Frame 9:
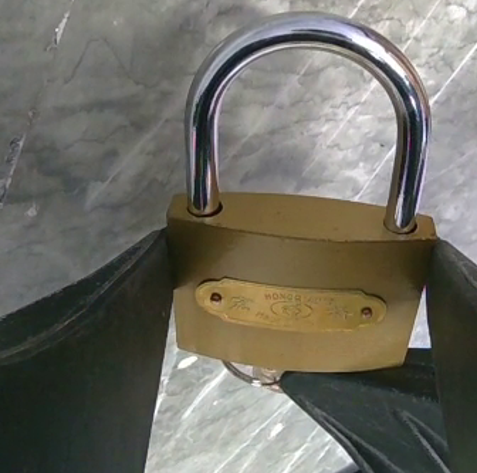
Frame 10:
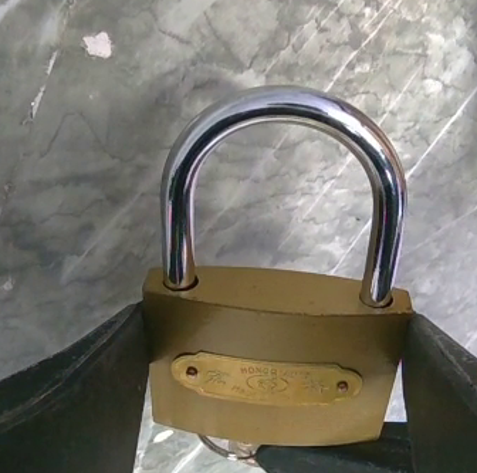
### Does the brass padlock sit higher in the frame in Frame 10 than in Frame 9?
no

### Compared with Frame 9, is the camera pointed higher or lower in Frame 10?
higher

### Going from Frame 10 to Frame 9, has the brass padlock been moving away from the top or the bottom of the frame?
the bottom

